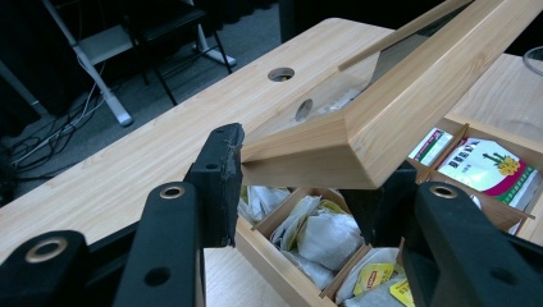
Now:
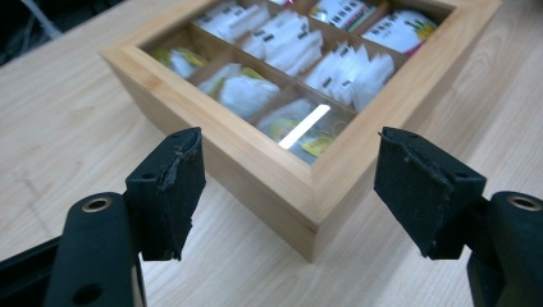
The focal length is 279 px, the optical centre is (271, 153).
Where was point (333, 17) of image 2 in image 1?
hidden
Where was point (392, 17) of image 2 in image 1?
[468, 147]
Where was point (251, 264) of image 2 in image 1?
out of view
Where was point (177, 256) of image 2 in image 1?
on the gripper
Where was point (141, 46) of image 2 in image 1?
hidden
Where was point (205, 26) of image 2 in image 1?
hidden
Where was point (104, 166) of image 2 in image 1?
hidden
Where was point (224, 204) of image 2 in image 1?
out of view
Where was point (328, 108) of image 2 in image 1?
hidden
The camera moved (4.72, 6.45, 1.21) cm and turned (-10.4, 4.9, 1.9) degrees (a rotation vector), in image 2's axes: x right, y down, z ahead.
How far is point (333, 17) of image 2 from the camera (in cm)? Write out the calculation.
Match in image 1: hidden, so can't triangulate
Depth by eye ≈ 25.5 cm
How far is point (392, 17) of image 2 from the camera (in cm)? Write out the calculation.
Match in image 1: (468, 147)
Lens distortion: small
Without the rotation = (468, 147) rotated by (10.4, -4.9, -1.9) degrees = (437, 91)
Shift in y = 91 - 17 = 74 px
Pixels from centre = 91 - 153 = -62 px
Depth = (focal length · move down - pixels from centre · move ahead) / shift = (279 · 6.45 - (-62) · 1.21) / 74 = (1799.55 - (-75.02)) / 74 = 1874.57 / 74 = 25.3 cm
